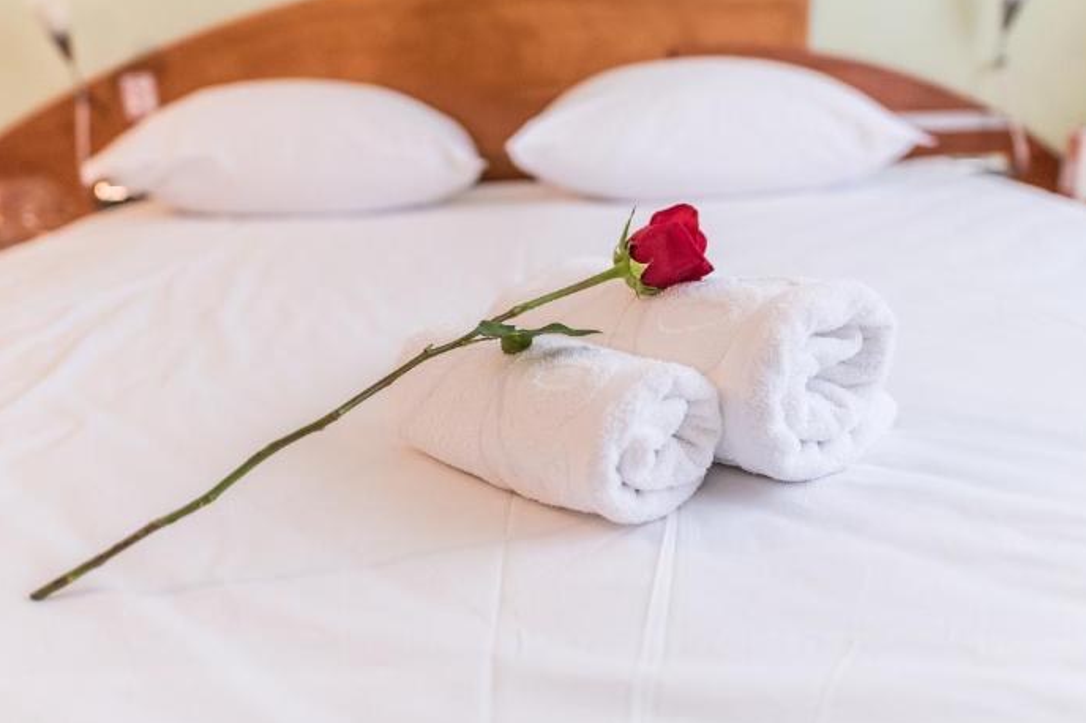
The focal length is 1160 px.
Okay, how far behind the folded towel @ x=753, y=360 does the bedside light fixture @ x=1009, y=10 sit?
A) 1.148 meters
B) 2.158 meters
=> A) 1.148 meters
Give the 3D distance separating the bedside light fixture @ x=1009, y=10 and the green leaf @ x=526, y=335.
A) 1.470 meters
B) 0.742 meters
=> A) 1.470 meters
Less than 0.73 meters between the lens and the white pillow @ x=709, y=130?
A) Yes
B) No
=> B) No
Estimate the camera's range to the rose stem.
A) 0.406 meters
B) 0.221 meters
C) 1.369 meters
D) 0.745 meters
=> D) 0.745 meters
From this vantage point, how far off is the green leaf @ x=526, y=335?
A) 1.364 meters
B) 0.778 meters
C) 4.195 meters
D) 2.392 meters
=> B) 0.778 meters
